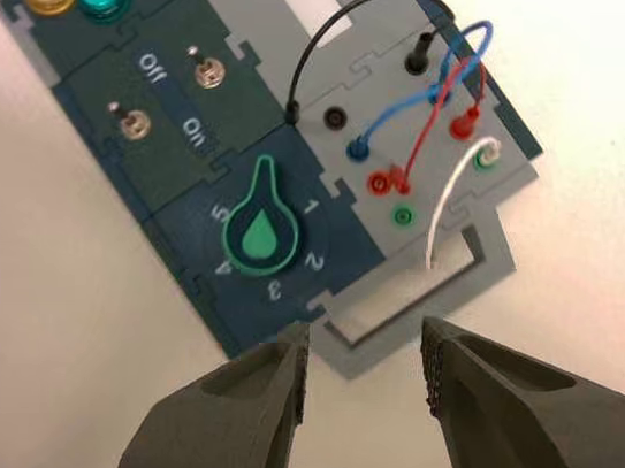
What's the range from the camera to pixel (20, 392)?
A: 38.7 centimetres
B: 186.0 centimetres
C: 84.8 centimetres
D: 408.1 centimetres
A
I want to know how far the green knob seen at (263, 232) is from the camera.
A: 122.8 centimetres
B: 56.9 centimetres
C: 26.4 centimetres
C
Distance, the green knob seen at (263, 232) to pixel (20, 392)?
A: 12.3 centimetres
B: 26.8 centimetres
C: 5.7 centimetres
B
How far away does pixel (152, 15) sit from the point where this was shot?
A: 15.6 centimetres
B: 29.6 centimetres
B
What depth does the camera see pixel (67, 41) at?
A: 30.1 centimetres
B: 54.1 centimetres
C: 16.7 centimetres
A
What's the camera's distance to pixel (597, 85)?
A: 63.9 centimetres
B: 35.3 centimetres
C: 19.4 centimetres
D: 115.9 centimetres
B
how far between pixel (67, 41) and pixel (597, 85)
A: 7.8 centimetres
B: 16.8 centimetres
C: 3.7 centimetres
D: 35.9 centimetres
D
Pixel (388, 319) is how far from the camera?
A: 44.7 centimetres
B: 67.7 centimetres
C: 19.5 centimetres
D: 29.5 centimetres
D
